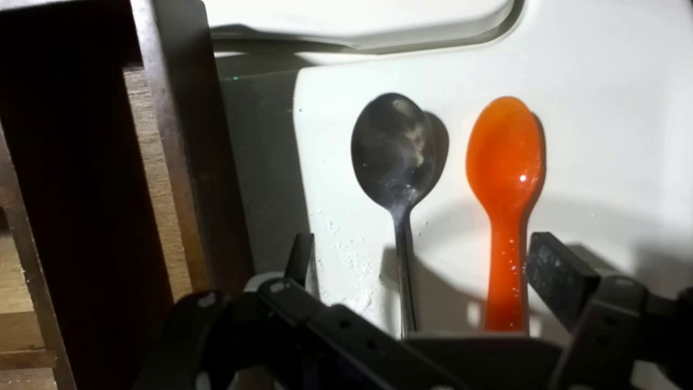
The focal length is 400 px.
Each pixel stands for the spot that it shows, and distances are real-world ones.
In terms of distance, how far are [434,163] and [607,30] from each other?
0.099 m

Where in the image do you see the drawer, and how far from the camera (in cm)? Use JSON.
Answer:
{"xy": [192, 119], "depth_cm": 16.1}

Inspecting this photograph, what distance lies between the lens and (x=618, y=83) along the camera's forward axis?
184 millimetres

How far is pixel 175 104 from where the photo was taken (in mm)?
149

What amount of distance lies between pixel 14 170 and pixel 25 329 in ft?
0.286

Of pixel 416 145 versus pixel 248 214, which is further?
pixel 248 214

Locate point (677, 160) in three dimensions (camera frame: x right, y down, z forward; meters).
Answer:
(0.155, -0.018, 0.188)

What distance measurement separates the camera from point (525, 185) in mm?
186

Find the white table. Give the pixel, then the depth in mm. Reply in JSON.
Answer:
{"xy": [606, 124], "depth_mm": 188}

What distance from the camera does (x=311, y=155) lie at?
0.200 metres

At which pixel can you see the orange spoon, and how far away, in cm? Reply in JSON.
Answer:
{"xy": [507, 157], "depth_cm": 18.6}

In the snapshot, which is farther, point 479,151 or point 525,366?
point 479,151

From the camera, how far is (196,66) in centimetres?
17.0

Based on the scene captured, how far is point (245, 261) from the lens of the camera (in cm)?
20.2

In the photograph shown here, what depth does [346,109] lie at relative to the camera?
0.638 ft

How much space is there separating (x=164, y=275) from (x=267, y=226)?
59 millimetres

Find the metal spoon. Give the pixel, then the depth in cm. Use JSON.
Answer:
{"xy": [395, 152], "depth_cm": 18.0}

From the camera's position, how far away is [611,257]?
0.200 m

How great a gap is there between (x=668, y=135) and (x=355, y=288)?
16.8 centimetres

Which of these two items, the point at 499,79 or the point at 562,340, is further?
the point at 562,340

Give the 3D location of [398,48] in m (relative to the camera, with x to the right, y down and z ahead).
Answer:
(0.025, -0.078, 0.206)
